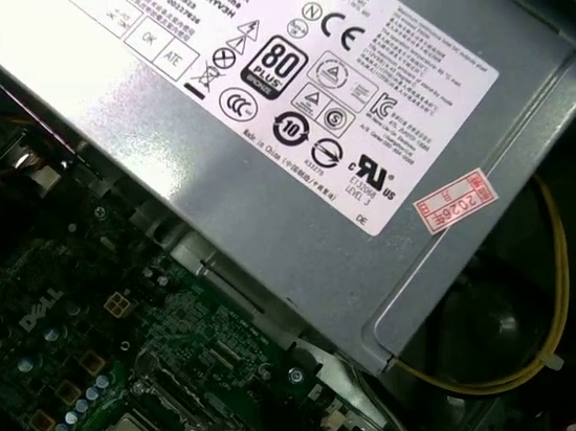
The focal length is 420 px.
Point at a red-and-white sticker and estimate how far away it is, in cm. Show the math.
Pixel: (455, 209)
Opposite edges: (422, 219), (488, 182)
Size in pixels = sqrt((488 - 422)^2 + (219 - 182)^2) = 76 px
Real size: about 1.5 cm
Depth = focal length * real size / size in pixels = 420 * 1.5 / 76 = 8.3 cm
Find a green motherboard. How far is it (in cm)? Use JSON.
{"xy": [13, 365], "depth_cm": 21.0}
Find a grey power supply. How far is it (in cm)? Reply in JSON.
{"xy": [233, 199], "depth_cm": 7.7}
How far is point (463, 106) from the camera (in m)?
0.080
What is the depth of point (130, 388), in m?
0.207
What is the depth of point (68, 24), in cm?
8.1
